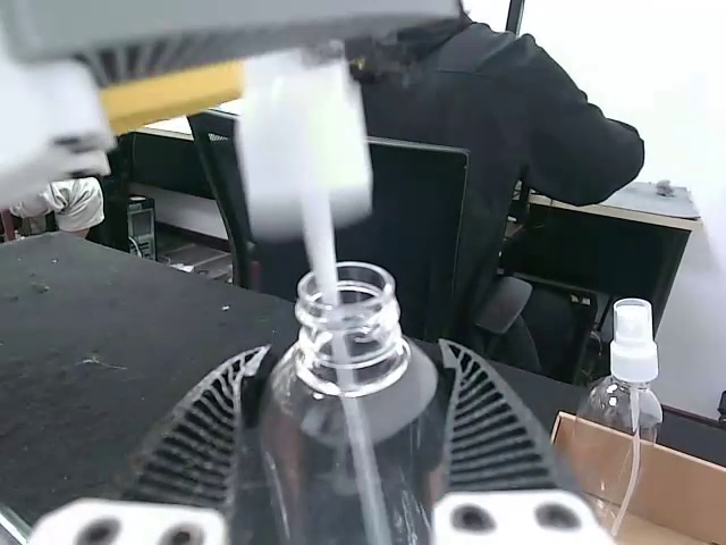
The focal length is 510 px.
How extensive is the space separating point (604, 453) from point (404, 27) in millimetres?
286

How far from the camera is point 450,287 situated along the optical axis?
0.742m

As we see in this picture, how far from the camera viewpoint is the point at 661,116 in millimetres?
1325

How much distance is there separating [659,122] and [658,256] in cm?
36.2

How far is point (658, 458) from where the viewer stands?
32.0cm

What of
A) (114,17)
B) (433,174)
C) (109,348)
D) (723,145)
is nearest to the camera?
(114,17)

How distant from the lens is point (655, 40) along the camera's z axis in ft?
4.237

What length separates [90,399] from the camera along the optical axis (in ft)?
1.312

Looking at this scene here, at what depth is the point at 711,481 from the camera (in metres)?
0.307

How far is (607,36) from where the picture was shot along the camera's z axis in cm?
134.0

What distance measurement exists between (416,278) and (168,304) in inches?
13.92

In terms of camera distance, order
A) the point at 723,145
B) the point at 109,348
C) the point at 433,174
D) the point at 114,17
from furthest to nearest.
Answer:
1. the point at 723,145
2. the point at 433,174
3. the point at 109,348
4. the point at 114,17

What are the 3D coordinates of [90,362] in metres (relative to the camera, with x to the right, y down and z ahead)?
(-0.233, 0.083, 0.449)

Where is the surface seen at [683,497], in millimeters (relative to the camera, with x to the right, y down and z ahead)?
(198, 140, 311)

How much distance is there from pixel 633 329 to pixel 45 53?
0.294 meters

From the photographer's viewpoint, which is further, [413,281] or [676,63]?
[676,63]

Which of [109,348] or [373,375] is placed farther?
[109,348]

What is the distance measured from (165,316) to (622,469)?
1.401ft

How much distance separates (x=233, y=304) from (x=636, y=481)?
398 millimetres

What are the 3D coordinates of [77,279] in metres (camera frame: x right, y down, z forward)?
(-0.334, 0.014, 0.616)

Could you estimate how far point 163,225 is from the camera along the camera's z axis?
8.366 ft

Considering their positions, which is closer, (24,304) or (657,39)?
(24,304)

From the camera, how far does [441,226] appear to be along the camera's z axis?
0.693 m
